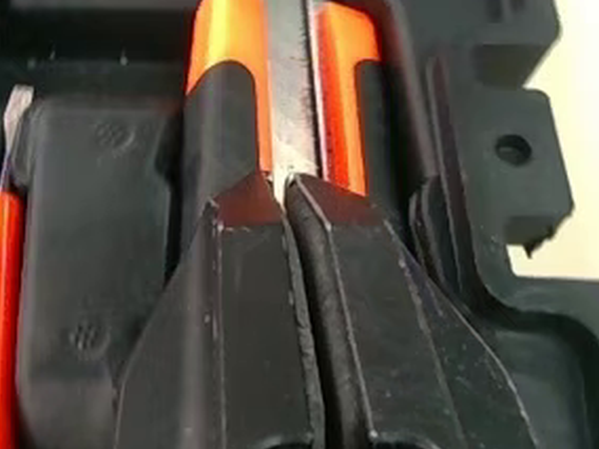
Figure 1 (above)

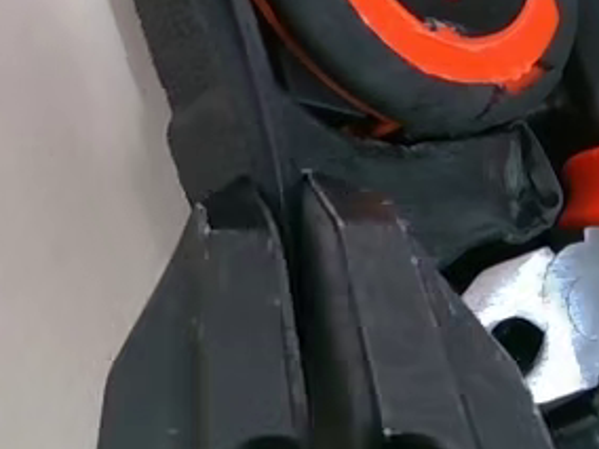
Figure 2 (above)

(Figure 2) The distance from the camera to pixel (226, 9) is 10 centimetres.
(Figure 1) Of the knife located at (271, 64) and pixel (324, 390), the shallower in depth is pixel (324, 390).
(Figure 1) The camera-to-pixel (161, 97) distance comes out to 13 centimetres.
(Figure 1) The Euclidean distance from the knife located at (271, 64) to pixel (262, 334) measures 6 centimetres.
